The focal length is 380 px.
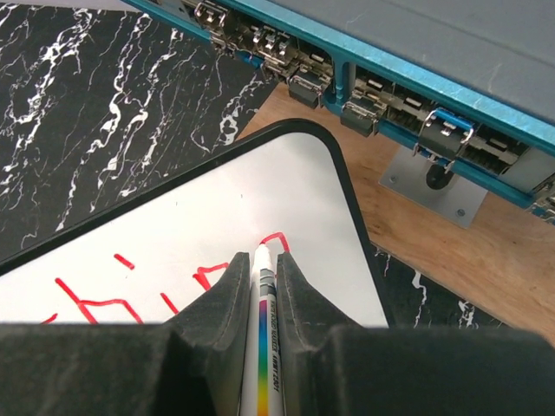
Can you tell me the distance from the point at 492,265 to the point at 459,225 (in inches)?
1.92

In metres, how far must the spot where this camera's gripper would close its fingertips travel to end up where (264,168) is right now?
0.05

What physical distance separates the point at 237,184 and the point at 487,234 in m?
0.31

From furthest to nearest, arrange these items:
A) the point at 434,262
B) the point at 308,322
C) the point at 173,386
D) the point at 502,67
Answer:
1. the point at 434,262
2. the point at 502,67
3. the point at 308,322
4. the point at 173,386

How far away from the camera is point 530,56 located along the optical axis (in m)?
0.10

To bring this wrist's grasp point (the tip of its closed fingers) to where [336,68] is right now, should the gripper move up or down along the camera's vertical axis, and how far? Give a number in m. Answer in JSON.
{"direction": "up", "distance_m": 0.066}

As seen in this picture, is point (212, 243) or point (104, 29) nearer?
point (212, 243)

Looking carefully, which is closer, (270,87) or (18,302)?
(18,302)

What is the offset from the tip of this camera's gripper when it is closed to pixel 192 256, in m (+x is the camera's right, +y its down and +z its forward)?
(-0.031, 0.005, 0.037)

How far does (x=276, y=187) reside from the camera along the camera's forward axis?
0.592 feet

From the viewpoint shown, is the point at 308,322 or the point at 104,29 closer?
the point at 308,322

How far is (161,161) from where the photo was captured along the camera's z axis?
473mm

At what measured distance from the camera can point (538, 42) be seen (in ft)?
0.34

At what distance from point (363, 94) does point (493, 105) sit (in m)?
0.04

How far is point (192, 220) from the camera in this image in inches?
7.08

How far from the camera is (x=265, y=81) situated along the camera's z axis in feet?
1.61

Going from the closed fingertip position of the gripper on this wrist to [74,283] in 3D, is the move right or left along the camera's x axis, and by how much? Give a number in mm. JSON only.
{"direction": "left", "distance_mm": 88}

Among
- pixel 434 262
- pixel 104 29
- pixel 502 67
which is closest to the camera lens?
pixel 502 67

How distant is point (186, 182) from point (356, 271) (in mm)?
101

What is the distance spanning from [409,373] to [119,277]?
0.18m

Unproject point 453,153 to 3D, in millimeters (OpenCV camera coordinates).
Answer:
(52, -16, 113)

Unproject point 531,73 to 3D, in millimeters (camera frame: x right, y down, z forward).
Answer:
(68, -36, 102)

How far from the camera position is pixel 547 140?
9.7cm

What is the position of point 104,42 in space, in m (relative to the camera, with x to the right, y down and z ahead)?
(-0.261, -0.250, 0.558)

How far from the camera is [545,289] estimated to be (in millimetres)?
357

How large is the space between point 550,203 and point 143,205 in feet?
0.51

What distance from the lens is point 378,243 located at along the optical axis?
1.304 feet
